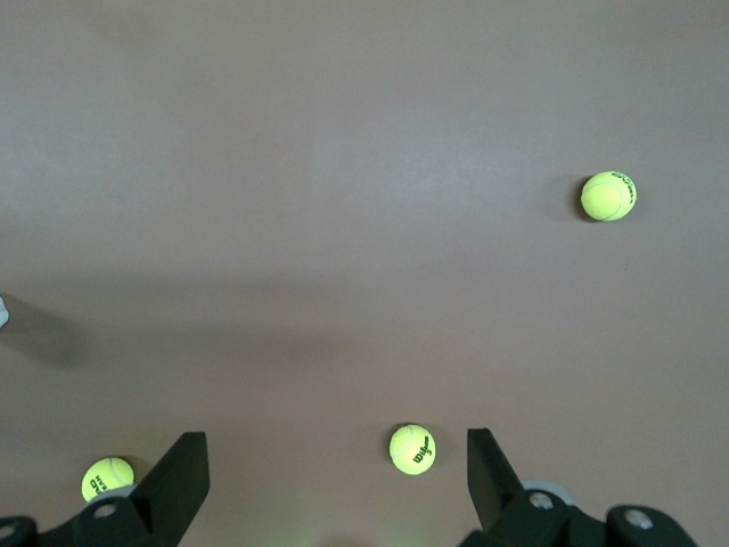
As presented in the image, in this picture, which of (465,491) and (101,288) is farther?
(465,491)

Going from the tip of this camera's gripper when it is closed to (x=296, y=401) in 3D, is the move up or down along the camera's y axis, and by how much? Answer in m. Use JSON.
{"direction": "down", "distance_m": 0.134}

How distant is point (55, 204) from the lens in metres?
0.634

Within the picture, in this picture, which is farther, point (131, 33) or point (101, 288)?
point (101, 288)

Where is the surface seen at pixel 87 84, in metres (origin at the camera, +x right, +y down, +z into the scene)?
(-0.391, -0.266, 0.609)

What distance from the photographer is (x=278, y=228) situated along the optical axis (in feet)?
2.087

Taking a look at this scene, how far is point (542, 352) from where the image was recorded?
0.659 m

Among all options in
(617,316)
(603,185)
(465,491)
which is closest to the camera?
(603,185)

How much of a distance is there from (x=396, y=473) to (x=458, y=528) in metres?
0.139

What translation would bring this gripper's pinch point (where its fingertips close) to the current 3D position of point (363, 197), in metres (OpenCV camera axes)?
(0.006, -0.170, 0.464)

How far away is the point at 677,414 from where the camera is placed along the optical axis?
2.201ft

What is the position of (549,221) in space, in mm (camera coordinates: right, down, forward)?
(261, -77, 630)

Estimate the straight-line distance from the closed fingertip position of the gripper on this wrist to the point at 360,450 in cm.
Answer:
56.4

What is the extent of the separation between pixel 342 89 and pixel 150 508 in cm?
58.6

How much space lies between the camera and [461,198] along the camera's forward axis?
627mm

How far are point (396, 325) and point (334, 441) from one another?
0.210m

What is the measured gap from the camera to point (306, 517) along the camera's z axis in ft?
2.314

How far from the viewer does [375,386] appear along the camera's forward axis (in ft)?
2.199

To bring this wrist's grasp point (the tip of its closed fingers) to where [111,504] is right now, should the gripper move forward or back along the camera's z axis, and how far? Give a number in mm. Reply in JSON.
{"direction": "back", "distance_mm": 58}

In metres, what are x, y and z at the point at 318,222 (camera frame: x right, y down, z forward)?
(-0.070, -0.075, 0.634)

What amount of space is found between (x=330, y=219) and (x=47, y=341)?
1.552ft

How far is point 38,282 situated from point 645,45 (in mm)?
928

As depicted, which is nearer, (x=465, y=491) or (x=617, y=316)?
(x=617, y=316)

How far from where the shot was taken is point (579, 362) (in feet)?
2.168

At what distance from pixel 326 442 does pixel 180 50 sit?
0.607 metres

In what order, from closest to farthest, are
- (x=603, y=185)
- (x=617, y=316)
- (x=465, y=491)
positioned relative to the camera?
1. (x=603, y=185)
2. (x=617, y=316)
3. (x=465, y=491)

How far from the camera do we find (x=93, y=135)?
619 mm
